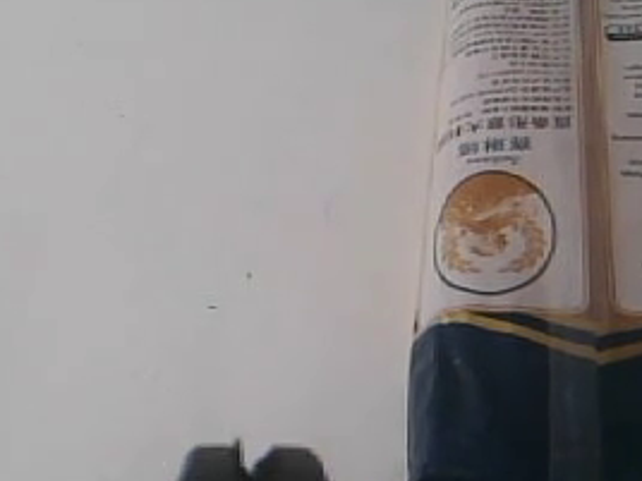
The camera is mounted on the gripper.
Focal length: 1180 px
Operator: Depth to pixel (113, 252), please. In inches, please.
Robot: About 13.6 inches.
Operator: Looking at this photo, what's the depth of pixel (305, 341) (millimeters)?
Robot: I'd estimate 311 millimeters.
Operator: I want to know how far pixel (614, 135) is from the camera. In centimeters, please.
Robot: It's about 31.2 centimeters away.
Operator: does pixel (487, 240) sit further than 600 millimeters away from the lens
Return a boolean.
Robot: false
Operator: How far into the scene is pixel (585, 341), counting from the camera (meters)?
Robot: Roughly 0.262 meters from the viewpoint.
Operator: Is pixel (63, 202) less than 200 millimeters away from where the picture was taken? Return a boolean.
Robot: false
